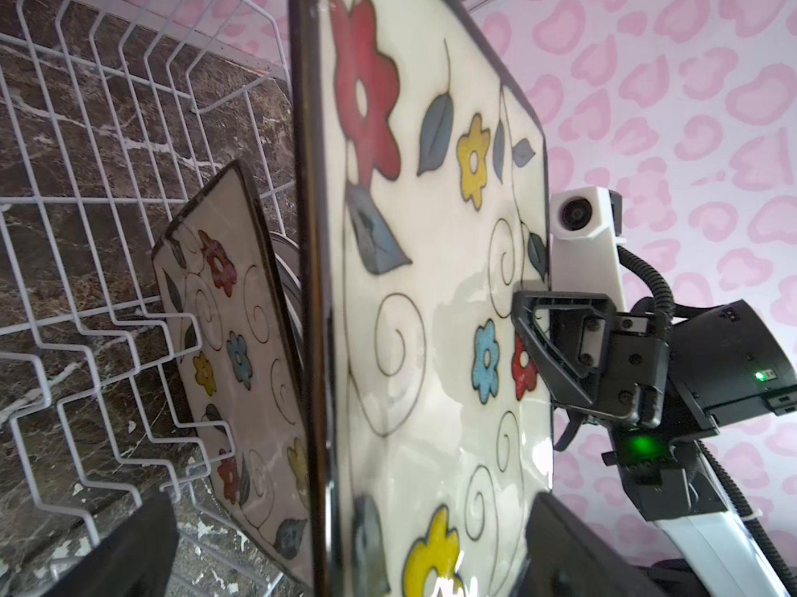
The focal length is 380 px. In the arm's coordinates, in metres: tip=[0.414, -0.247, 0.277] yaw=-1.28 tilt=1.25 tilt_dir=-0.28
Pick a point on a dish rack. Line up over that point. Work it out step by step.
Dish rack: pixel (102, 157)
Where the gripper would land: (344, 516)
Error right in the image ≈ 0.013 m, after correcting for the viewing angle (in raw pixels, the point is left of the landing spot)
Error up in the image ≈ 0.258 m
Image right, in the arm's axes = (cos(yaw), sin(yaw)) = (cos(-1.28), sin(-1.28)) = (0.287, -0.958)
Image up, in the arm's axes = (-sin(yaw), cos(yaw)) = (0.958, 0.287)
Move = error right * image right + error up * image up = 0.013 * (0.287, -0.958) + 0.258 * (0.958, 0.287) = (0.251, 0.062) m
New position = tip + move = (0.414, -0.247) + (0.251, 0.062) = (0.665, -0.185) m
Distance to move = sqrt(0.251^2 + 0.062^2) = 0.259 m
Lined up before the move (within 0.02 m)? 0.259 >= 0.02, so no
